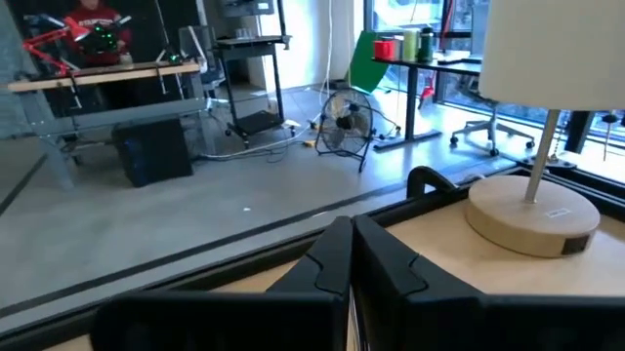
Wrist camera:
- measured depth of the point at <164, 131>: 2.7 m
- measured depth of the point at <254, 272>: 0.4 m
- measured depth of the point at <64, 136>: 3.0 m
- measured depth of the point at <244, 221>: 2.2 m
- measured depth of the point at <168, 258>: 1.9 m
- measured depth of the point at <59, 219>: 2.4 m
